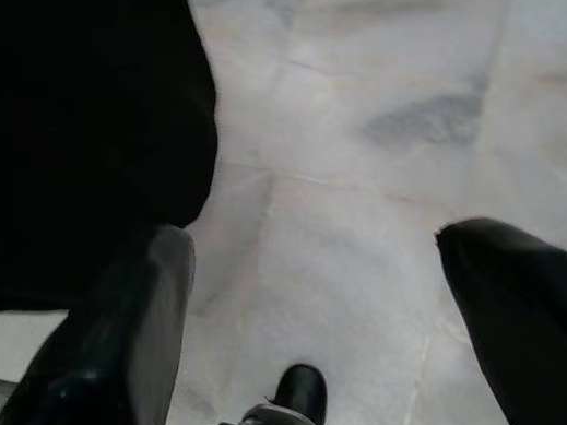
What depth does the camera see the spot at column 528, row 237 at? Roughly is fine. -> 8 centimetres
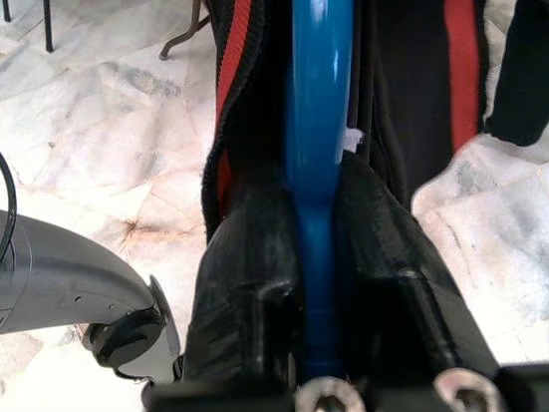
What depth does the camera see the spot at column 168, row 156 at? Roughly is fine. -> 125 centimetres
